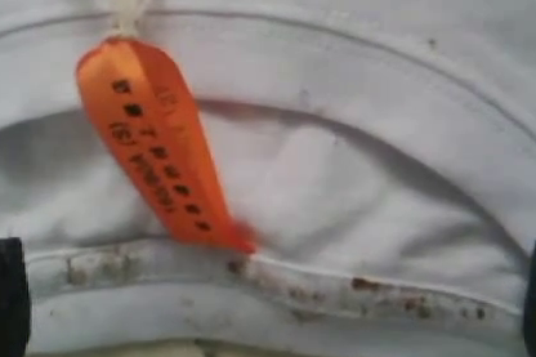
- the T-shirt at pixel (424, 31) from fingertips, gripper axes: 28 millimetres to the right, then 43 millimetres up, then 22 millimetres forward
